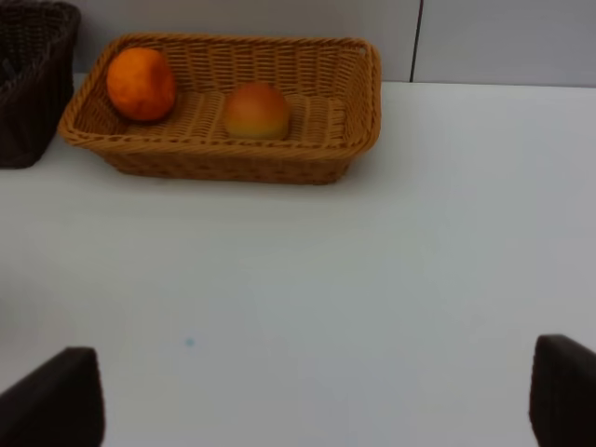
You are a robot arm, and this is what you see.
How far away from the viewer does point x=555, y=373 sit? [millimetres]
Roughly 108 mm.
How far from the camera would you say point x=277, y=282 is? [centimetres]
Roughly 46.6 cm.
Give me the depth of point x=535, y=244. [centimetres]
Looks like 48.3 cm.
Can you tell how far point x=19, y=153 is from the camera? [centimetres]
Roughly 56.3 cm.
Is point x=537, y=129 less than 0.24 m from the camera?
nope
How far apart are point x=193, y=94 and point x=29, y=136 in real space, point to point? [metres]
They're about 0.178 m apart.
